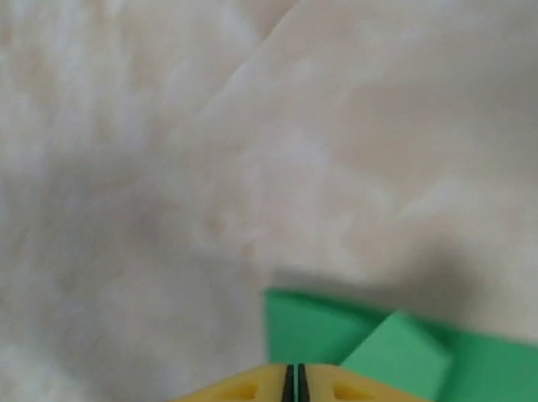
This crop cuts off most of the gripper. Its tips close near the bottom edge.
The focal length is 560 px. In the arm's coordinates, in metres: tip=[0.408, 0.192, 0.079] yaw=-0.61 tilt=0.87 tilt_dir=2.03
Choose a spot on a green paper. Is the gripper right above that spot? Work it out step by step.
Green paper: at (401, 357)
Spot straight below the gripper: (490, 305)
Error right in the image ≈ -0.020 m
Error up in the image ≈ -0.017 m
Image right, in the arm's axes = (cos(yaw), sin(yaw)) = (cos(-0.61), sin(-0.61)) = (0.820, -0.573)
Image up, in the arm's axes = (-sin(yaw), cos(yaw)) = (0.573, 0.820)
Move = error right × image right + error up × image up = -0.020 × (0.820, -0.573) + (-0.017) × (0.573, 0.820) = (-0.026, -0.002) m
Target = tip + move = (0.408, 0.192) + (-0.026, -0.002) = (0.382, 0.190) m
Distance to move = √((-0.026)² + (-0.002)²) = 0.026 m
Lined up (within 0.02 m)? 0.026 ≥ 0.02, so no
